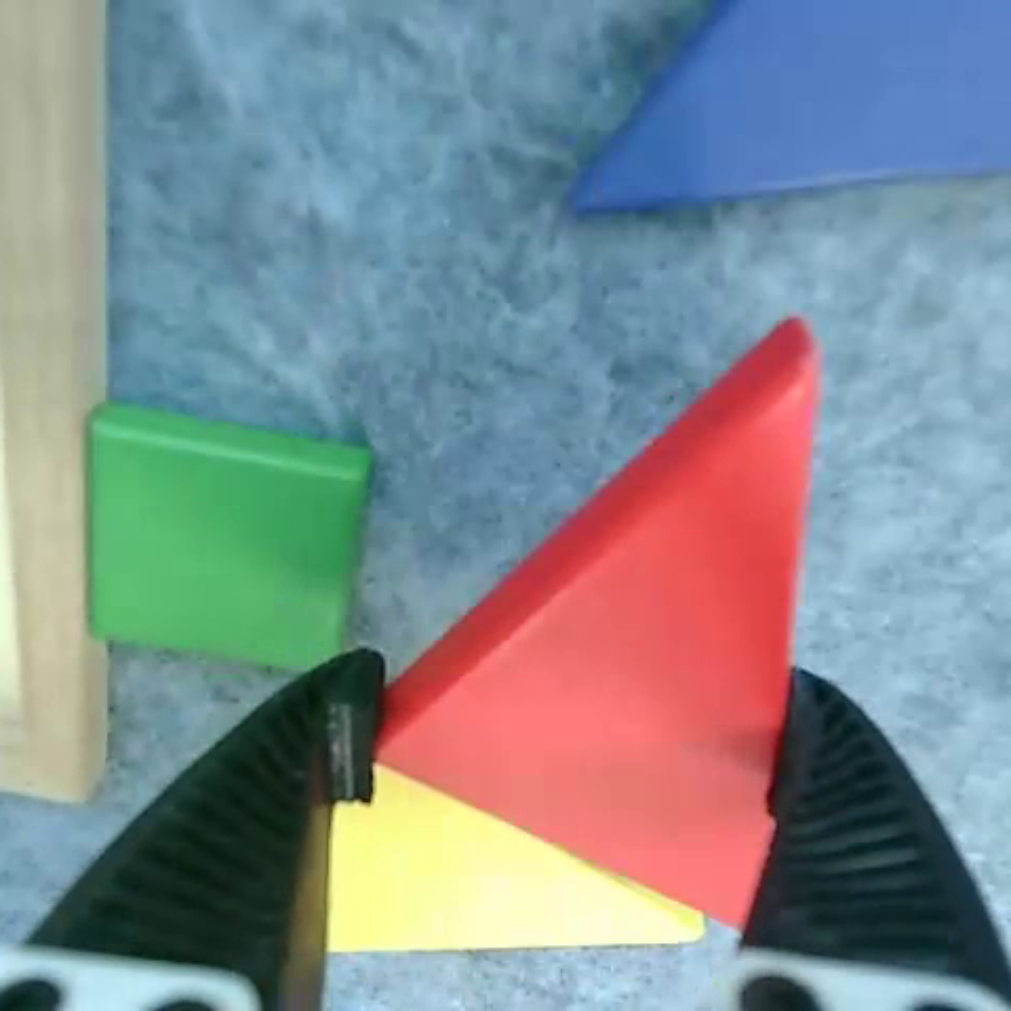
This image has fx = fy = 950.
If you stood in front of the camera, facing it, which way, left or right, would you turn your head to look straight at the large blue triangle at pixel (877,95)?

left

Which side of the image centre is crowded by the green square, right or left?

left

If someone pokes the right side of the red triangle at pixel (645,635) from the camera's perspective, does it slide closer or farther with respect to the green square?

closer

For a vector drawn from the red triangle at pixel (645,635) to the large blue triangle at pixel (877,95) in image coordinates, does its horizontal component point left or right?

right

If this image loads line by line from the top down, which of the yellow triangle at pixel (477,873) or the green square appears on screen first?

the green square

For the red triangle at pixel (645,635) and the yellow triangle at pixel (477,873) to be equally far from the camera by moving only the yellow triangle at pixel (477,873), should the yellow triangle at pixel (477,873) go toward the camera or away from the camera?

toward the camera

